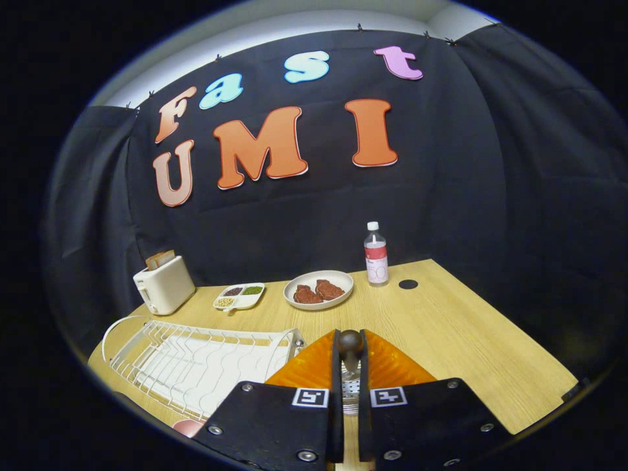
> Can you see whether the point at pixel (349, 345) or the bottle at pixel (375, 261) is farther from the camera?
Farther: the bottle
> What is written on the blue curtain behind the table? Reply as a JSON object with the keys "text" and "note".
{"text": "Fast UMI", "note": "The curtain is black, not blue."}
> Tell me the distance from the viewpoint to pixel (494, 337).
Looks like 22.3cm.
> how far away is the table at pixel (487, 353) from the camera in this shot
That's 19.8cm.
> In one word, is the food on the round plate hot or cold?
Unknown
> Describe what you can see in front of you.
A light wooden table stands before a black curtain decorated with colorful letters reading 'Fast UMI'. On the table are a white toaster with bread in it, a small divided dish of food, a plate of reddish-brown food, a bottle and a white wire rack. My gripper, with orange fingers, is at the bottom of the view, holding something with a dark rounded top.
